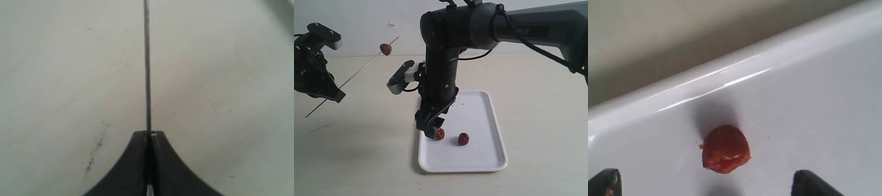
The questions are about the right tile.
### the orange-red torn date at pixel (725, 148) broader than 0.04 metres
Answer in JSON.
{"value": false}

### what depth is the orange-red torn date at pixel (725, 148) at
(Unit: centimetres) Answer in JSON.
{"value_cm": 16.2}

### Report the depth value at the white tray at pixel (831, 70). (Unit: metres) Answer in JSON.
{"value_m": 0.171}

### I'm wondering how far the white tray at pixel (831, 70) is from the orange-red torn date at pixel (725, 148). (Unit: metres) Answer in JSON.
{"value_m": 0.074}

